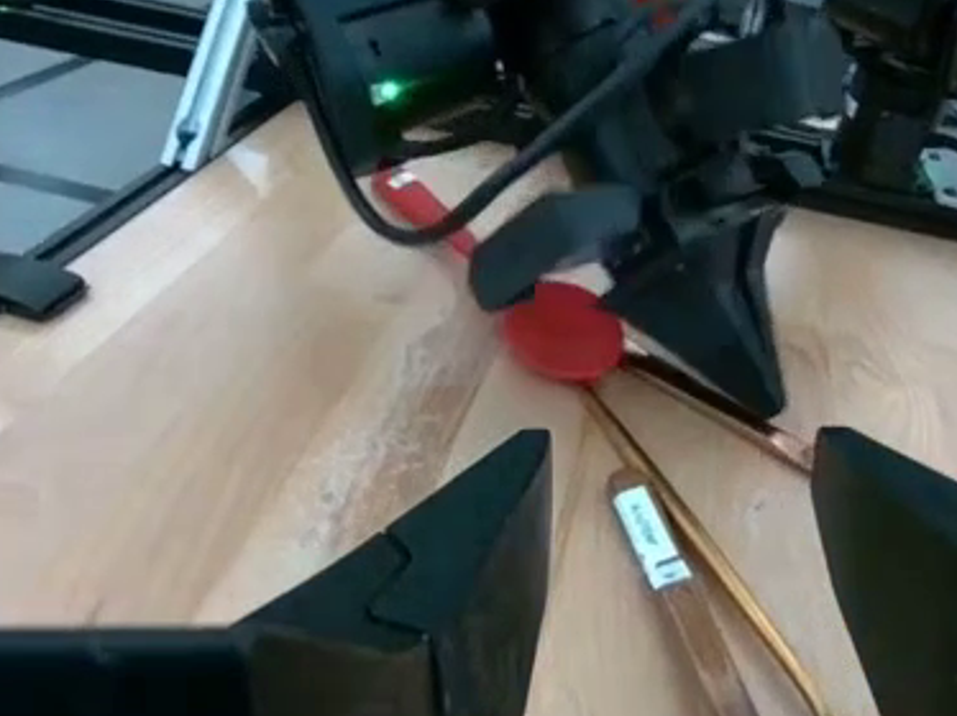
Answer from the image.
- required lateral move for the red spatula located at <556, 333>: Left
- forward gripper travel left to the red spatula located at <556, 333>: 208 millimeters
